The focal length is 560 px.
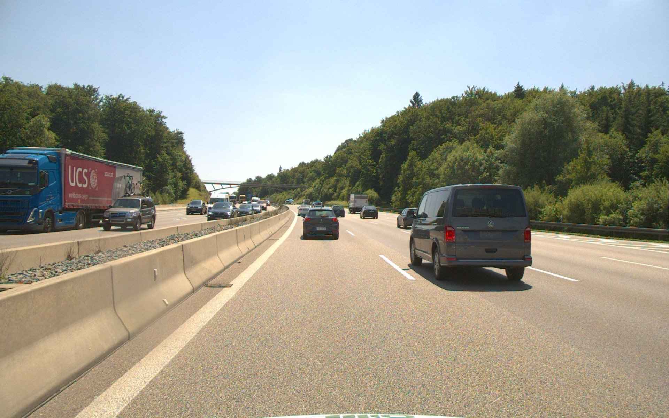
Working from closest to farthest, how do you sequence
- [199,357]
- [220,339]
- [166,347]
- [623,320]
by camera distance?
[199,357]
[166,347]
[220,339]
[623,320]

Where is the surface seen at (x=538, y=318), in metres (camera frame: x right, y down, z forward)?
(2.74, 1.50, 7.79)

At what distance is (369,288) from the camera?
1064 centimetres

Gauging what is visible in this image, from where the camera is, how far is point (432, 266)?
13.6 meters

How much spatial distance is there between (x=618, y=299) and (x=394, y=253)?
9573 mm

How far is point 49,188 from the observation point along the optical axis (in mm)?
27833

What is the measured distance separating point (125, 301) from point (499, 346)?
14.3ft

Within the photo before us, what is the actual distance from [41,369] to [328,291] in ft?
20.1

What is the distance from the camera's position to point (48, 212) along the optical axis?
90.5 feet

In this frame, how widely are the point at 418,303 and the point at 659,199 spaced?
1584 inches

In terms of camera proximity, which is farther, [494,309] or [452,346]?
[494,309]

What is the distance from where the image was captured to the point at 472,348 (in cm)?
619

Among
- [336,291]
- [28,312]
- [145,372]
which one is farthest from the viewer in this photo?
[336,291]

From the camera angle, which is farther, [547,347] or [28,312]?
[547,347]

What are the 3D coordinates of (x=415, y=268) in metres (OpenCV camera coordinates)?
(1.91, 1.52, 14.22)

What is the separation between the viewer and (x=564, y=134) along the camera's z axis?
71.0 metres

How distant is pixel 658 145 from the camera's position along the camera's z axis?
241 ft

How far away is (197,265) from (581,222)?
4851 centimetres

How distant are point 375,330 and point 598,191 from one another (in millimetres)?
48498

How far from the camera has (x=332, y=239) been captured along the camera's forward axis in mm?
26863

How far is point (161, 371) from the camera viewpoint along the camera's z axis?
17.1 ft

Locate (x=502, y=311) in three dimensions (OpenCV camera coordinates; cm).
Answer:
(242, 151, 837)

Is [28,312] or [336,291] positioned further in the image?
[336,291]
